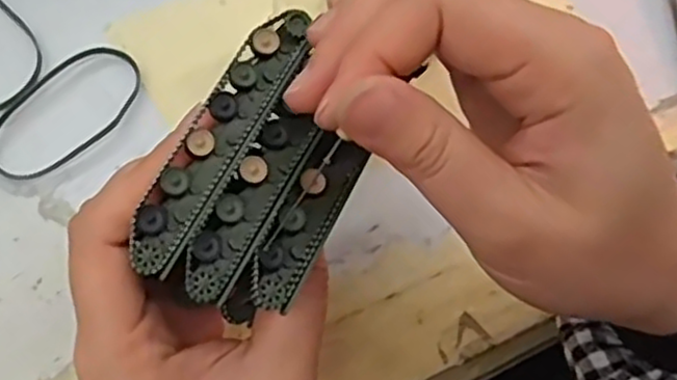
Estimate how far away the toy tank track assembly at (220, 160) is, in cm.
21.6
